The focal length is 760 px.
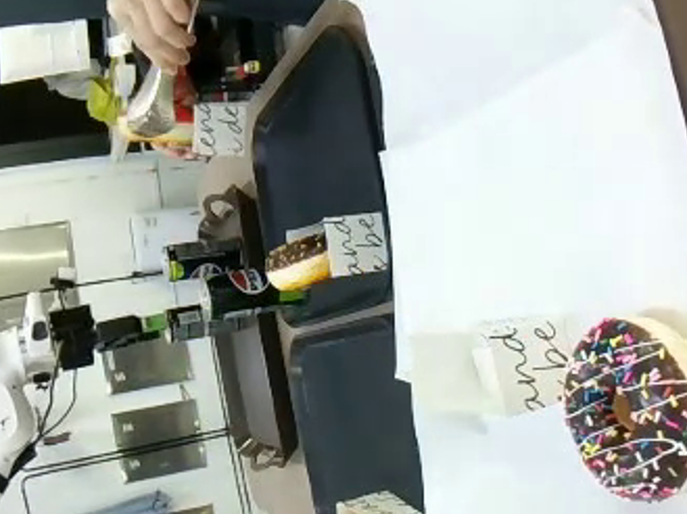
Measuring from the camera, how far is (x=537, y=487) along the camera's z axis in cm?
44.5

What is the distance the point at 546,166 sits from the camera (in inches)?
16.53

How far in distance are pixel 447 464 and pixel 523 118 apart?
25.2 centimetres

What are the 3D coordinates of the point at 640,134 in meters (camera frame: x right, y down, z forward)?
(0.143, -0.062, 0.347)

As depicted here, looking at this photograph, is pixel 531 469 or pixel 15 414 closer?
pixel 531 469

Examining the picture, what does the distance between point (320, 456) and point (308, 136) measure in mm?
380

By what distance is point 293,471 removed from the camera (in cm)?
101.4

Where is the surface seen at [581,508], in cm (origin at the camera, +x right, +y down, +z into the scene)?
(13.9, 14.5, 40.8)

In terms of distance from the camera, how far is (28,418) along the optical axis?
96.2 centimetres

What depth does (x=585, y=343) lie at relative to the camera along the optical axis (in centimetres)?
36.7

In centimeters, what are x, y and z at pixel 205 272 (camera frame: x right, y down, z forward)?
(-19.1, 2.0, 103.7)

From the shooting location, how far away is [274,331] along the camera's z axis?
998mm

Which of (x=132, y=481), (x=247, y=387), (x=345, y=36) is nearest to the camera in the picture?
(x=345, y=36)

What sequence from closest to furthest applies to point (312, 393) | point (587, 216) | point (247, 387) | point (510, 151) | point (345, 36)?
1. point (587, 216)
2. point (510, 151)
3. point (345, 36)
4. point (312, 393)
5. point (247, 387)

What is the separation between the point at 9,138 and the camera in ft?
13.85

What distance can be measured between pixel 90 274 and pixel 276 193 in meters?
3.75

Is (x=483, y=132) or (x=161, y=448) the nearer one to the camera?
(x=483, y=132)

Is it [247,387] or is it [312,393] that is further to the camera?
[247,387]

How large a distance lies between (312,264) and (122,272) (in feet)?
13.18

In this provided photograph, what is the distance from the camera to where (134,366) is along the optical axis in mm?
4458

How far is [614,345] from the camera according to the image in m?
0.35

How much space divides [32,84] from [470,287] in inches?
174.28

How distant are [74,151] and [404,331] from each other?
4.22 meters
